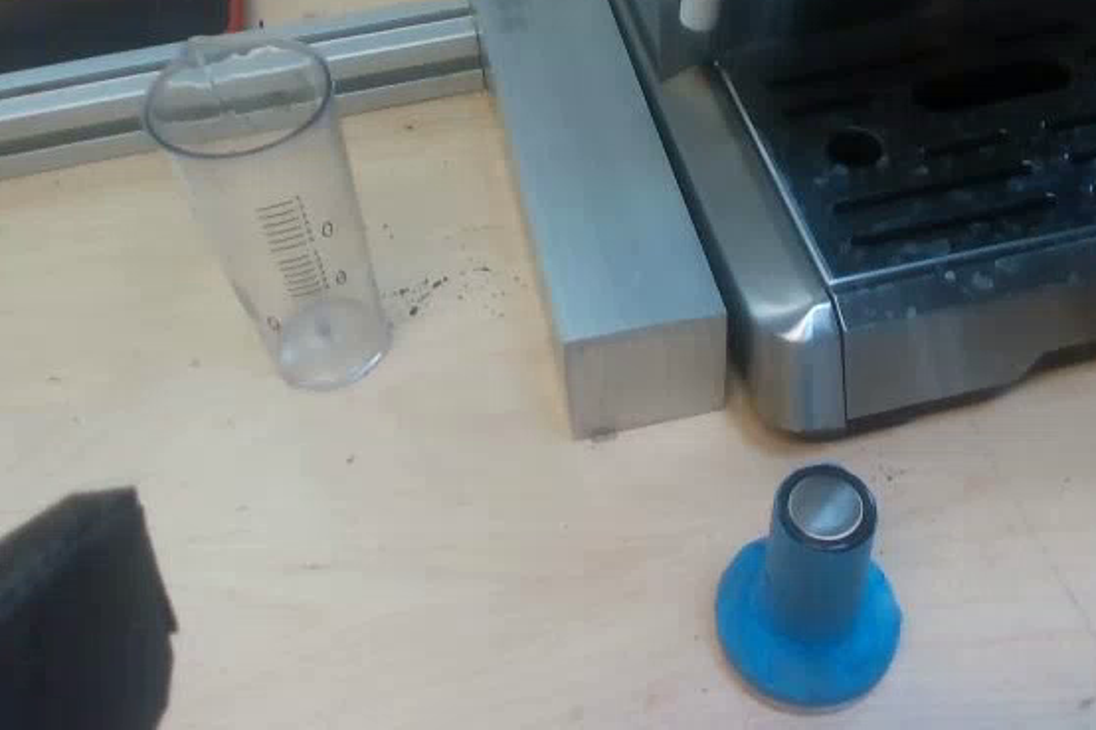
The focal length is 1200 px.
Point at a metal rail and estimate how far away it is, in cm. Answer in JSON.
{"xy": [584, 177], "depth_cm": 39.5}
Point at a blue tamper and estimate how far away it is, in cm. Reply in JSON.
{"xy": [808, 592], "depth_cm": 29.9}
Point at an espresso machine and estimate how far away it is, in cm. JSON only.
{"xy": [980, 137], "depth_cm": 39.1}
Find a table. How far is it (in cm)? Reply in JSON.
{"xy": [446, 572], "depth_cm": 35.8}
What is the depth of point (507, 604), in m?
0.351
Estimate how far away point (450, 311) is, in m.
0.426
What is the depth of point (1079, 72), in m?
0.411
